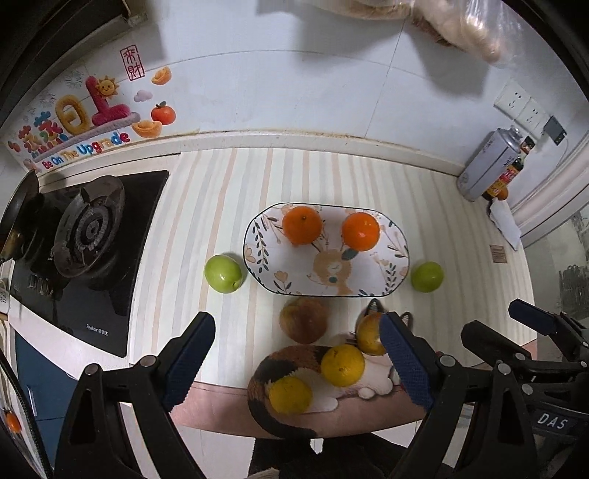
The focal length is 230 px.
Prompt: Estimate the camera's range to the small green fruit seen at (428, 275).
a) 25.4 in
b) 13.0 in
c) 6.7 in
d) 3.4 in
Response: b)

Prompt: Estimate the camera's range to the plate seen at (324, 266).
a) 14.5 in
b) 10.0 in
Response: a)

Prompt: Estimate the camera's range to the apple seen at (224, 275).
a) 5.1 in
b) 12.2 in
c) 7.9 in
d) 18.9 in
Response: b)

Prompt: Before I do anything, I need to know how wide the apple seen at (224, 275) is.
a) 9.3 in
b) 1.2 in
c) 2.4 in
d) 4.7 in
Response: c)

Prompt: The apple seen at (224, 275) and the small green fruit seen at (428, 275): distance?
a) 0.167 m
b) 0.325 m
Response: b)

